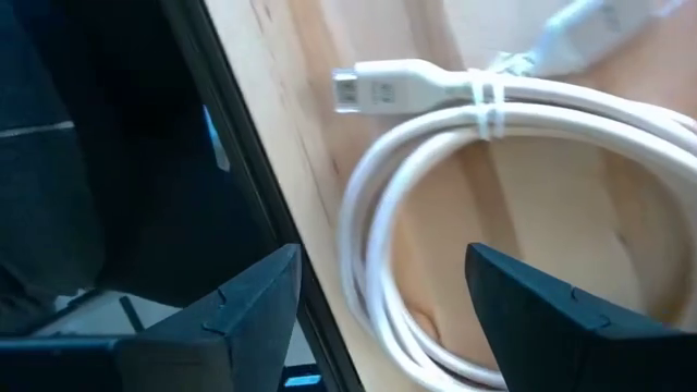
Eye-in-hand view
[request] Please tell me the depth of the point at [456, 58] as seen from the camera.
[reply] Approx. 13.4 centimetres.
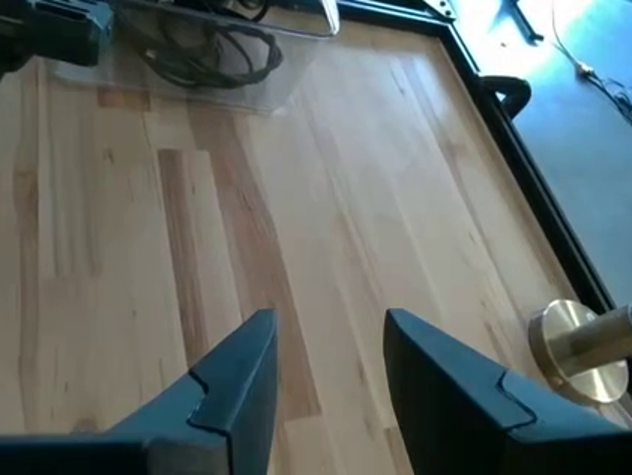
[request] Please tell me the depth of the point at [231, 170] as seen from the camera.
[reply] Approx. 41.7 centimetres.
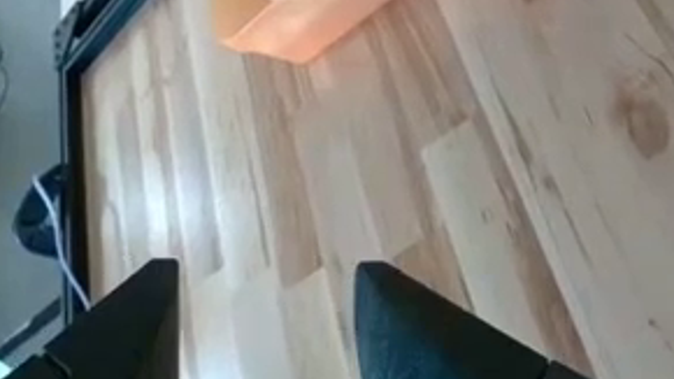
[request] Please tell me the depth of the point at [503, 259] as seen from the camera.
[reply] Approx. 39.4 centimetres.
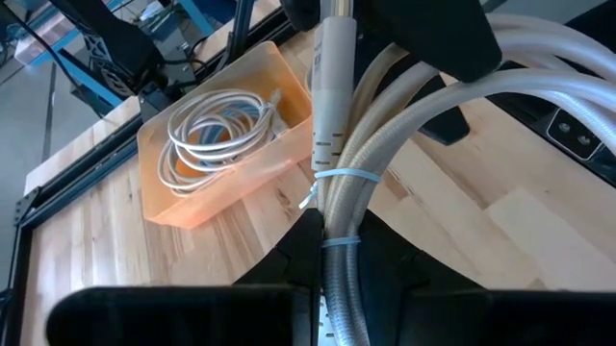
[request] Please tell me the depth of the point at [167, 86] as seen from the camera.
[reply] Approx. 53.7 centimetres.
